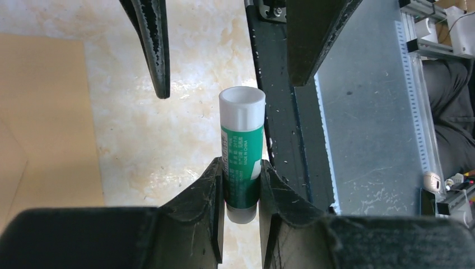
how wide would u say the glue stick @ (x=241, y=99) is
(in m) Answer: 0.017 metres
Which is more close to camera, the glue stick @ (x=241, y=99) or the brown envelope @ (x=45, y=103)? Answer: The glue stick
